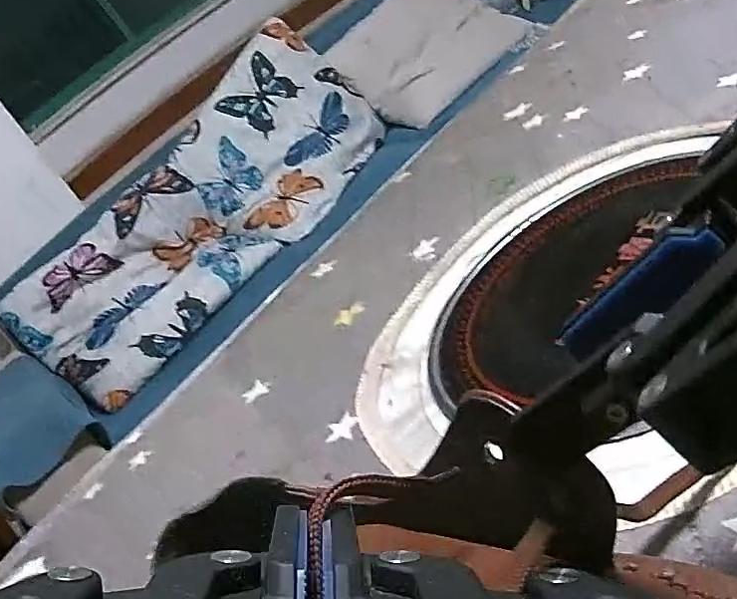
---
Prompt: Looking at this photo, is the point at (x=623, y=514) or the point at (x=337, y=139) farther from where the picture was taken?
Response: point at (x=337, y=139)

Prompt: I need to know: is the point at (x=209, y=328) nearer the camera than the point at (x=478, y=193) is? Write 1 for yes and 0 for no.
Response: 0

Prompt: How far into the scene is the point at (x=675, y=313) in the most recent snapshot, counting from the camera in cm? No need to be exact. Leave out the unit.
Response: 14

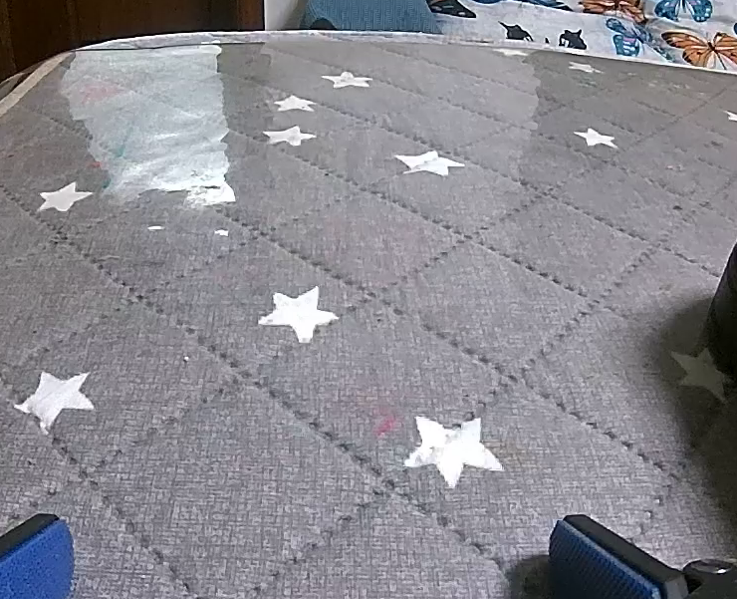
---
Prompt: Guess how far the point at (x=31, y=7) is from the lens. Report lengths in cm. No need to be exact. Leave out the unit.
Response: 198

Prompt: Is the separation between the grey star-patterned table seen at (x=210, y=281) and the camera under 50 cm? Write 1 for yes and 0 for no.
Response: 1

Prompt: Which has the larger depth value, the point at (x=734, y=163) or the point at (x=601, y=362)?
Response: point at (x=734, y=163)

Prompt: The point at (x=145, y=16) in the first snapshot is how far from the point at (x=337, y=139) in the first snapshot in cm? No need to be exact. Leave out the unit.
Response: 126

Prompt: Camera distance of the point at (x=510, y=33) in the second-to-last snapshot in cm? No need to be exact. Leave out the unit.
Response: 216

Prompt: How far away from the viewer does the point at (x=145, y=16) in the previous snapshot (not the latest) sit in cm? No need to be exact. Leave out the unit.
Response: 272

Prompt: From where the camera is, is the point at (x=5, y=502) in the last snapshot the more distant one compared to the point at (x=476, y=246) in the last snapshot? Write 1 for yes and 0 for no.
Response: 0

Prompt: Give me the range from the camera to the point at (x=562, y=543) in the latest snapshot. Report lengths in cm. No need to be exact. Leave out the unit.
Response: 14

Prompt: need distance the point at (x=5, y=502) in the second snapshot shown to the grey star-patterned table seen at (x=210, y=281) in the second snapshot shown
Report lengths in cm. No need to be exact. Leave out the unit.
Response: 10

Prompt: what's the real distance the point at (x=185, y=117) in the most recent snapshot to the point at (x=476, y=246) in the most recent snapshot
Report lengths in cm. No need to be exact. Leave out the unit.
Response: 18

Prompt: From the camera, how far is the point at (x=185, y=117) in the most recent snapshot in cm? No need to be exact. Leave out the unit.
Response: 36

